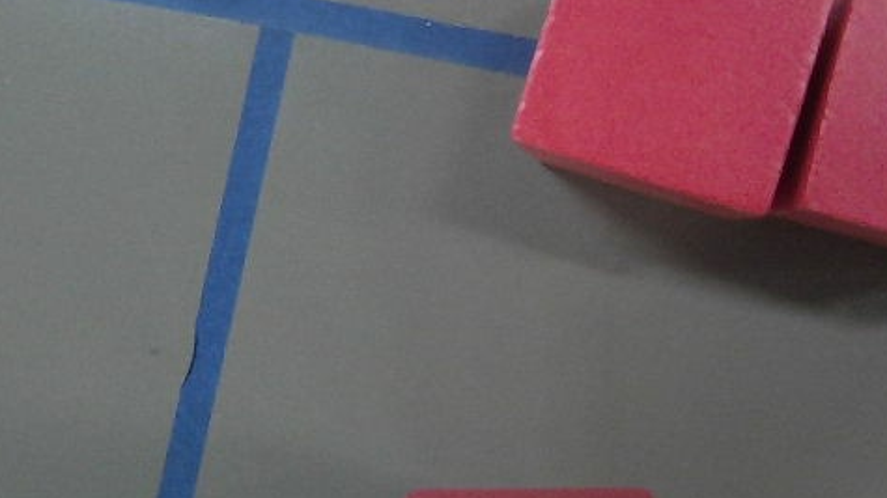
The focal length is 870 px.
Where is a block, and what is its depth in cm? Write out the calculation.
Location: (665, 86)
Edge pixels: (545, 22), (803, 97)
Span in the image = √((803 - 545)² + (97 - 22)²) = 269 px
Real span ≈ 5.0 cm
Distance = focal length × real span / span in the image = 870 × 5.0 / 269 = 16.2 cm
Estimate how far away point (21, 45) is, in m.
0.246
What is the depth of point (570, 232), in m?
0.216
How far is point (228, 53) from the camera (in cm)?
23.4
